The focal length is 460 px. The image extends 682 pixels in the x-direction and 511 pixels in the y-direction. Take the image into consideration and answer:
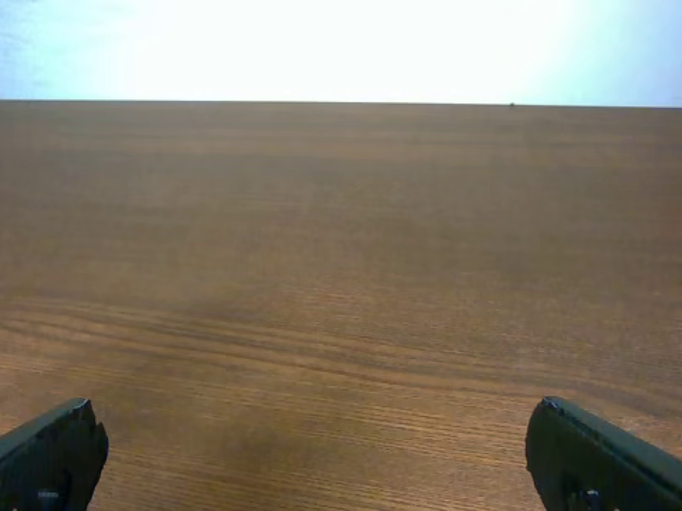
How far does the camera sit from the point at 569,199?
1.383ft

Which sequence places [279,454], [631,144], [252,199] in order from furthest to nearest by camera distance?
[631,144], [252,199], [279,454]

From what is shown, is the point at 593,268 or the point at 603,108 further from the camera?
the point at 603,108

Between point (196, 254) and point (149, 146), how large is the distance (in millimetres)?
224

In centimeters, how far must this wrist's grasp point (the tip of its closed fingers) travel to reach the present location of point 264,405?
18.5

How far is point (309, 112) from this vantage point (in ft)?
1.904

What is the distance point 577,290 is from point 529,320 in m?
0.050

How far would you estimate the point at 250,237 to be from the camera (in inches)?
15.30

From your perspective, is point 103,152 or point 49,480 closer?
point 49,480

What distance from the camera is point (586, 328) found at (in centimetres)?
30.8

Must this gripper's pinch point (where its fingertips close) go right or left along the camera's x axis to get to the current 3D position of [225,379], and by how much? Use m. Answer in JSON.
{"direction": "left", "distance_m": 0.066}

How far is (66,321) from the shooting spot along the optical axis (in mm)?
319

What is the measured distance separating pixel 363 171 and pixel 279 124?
152 mm

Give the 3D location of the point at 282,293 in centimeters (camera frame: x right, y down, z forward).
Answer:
(-4.4, 2.8, 33.8)

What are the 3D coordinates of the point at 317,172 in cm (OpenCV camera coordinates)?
(-2.5, -8.5, 46.9)

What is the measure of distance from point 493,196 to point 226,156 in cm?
27.9

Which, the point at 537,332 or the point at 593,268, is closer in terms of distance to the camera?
the point at 537,332

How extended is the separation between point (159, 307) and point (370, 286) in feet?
0.507

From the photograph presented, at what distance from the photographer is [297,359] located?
0.957ft

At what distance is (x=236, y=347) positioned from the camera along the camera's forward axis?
0.300 m

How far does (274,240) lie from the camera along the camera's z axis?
38.6 cm

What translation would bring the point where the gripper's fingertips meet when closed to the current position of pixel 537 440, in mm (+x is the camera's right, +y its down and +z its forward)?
(45, 3, 0)

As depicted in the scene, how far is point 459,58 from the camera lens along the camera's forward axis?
0.555 metres

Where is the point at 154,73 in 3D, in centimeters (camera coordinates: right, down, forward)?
(-25.4, -24.8, 60.6)

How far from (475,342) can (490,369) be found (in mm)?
21

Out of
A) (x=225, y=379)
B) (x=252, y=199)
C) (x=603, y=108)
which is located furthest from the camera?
(x=603, y=108)

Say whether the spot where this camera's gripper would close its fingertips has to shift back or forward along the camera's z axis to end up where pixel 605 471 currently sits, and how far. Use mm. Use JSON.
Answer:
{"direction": "back", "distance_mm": 21}
